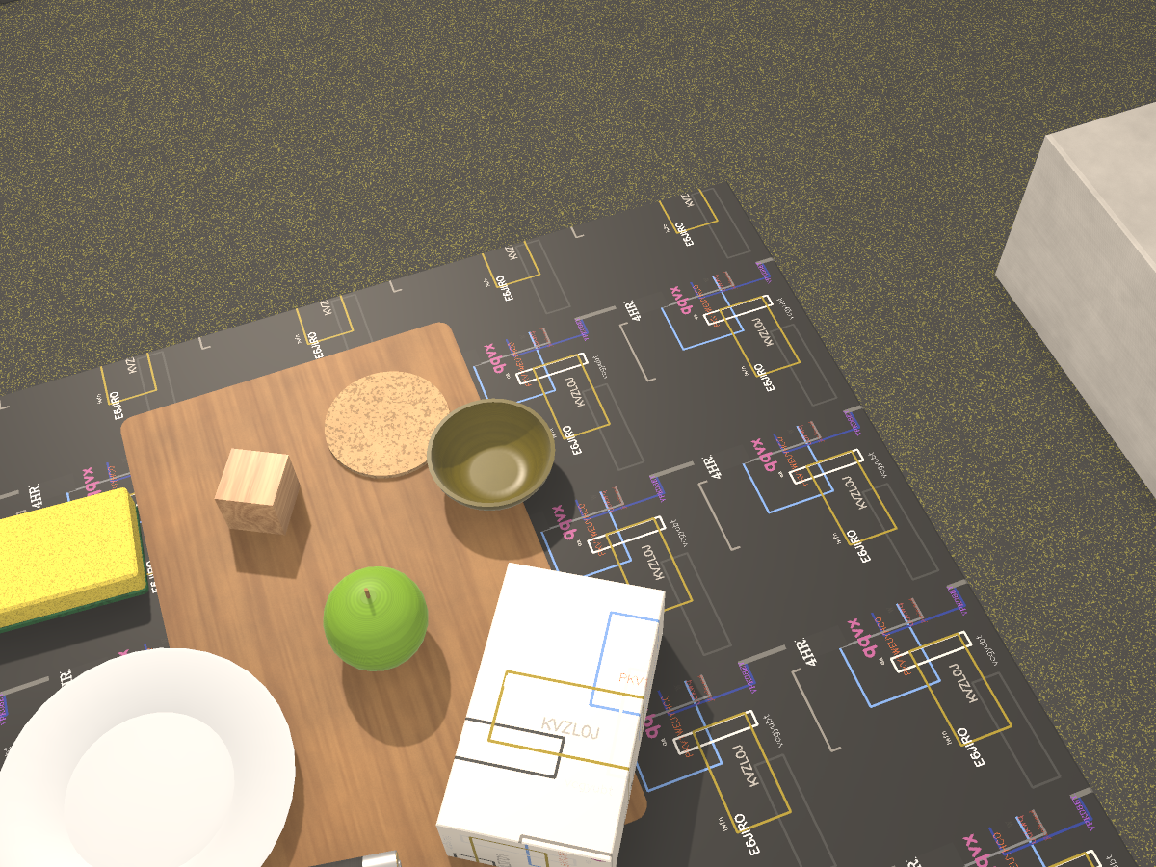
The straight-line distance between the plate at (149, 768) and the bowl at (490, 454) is 310 mm.
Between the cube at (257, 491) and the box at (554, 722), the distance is 269 mm.
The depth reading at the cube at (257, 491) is 905 mm.
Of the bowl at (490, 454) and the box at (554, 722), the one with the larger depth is the bowl.
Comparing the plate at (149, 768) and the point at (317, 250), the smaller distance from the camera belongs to the plate at (149, 768).
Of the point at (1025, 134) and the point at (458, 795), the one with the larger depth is the point at (1025, 134).
